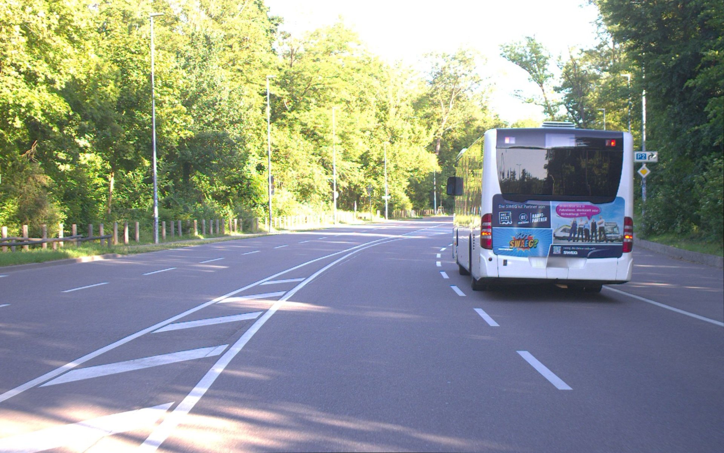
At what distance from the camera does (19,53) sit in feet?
116

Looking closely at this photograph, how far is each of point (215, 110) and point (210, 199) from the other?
4931 millimetres

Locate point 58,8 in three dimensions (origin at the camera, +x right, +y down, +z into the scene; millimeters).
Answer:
(-8996, -6325, 38565)

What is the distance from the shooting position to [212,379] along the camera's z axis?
39.0 ft

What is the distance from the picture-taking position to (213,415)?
9.85 metres

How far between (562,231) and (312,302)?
14.4 feet

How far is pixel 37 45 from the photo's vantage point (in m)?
35.6

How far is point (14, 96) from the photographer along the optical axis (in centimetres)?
3835

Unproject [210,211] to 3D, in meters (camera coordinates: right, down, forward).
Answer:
(-8.16, -0.57, 70.58)

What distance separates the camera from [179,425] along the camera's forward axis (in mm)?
9422

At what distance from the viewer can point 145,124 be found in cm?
5872

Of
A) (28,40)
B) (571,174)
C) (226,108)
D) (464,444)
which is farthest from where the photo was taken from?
(226,108)

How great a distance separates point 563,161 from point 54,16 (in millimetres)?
21784

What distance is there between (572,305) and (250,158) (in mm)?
57172

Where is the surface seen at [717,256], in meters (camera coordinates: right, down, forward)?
(10.80, 1.04, 39.05)

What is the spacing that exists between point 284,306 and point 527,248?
13.1 feet

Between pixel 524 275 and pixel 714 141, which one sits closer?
pixel 524 275

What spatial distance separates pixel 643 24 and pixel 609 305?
28.0 metres

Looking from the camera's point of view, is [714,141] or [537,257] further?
[714,141]

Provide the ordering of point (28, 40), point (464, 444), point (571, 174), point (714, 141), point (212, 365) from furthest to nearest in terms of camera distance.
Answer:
point (714, 141) → point (28, 40) → point (571, 174) → point (212, 365) → point (464, 444)

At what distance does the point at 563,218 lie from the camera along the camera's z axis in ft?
67.6

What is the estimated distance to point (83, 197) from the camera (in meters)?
52.1

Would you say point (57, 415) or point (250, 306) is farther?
point (250, 306)
